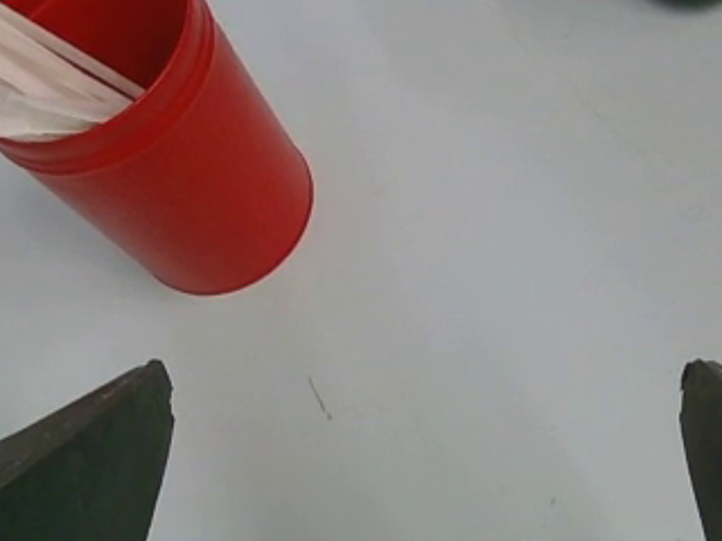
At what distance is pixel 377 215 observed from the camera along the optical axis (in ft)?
1.562

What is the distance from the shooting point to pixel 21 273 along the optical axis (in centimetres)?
52.7

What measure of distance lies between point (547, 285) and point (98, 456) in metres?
0.338

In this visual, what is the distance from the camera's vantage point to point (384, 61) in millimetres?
516

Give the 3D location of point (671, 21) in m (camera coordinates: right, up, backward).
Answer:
(0.171, 0.137, -0.473)

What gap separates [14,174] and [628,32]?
0.376 metres

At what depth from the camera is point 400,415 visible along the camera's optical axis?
0.428 metres

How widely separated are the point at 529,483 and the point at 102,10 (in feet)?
0.972

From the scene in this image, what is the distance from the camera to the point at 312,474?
42.8 cm

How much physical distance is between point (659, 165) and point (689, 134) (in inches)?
0.93

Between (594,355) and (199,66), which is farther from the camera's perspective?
(594,355)

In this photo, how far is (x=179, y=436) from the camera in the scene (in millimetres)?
457

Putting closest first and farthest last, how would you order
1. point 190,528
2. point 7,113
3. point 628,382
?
point 7,113 < point 628,382 < point 190,528

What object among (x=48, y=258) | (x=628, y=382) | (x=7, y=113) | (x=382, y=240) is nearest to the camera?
(x=7, y=113)

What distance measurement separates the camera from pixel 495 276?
443mm

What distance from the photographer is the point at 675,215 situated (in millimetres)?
428

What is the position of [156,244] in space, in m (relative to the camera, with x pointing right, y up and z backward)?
(-0.096, 0.012, -0.429)

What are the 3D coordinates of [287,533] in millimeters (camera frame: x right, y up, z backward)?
(-34, -125, -420)

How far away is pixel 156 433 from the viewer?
0.147 meters

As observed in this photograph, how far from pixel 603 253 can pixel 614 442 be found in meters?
0.095

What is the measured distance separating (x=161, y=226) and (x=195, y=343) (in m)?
0.087

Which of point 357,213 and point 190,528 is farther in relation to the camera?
point 357,213

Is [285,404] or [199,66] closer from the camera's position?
[199,66]
